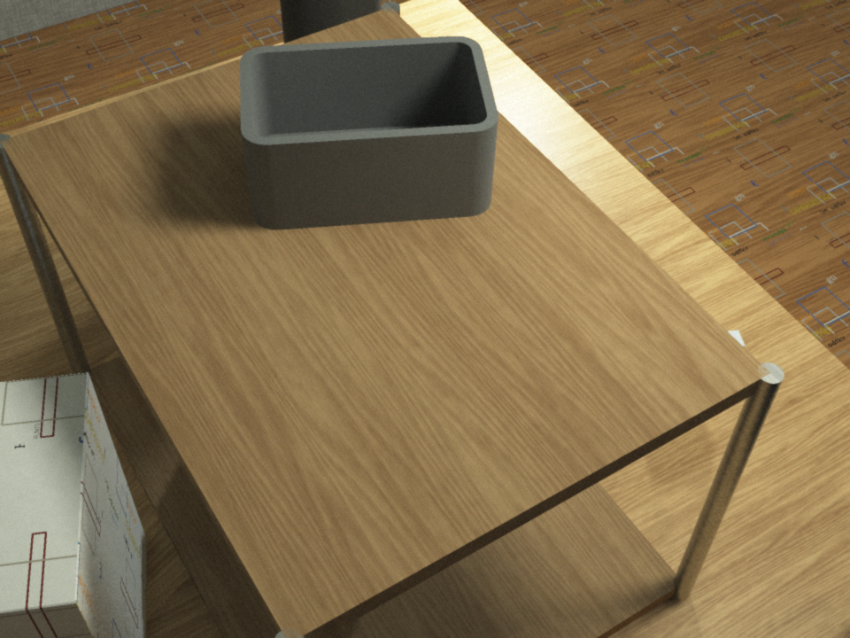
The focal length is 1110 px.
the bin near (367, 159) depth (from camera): 0.652 m
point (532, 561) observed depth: 0.820 m
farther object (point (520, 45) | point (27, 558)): point (520, 45)
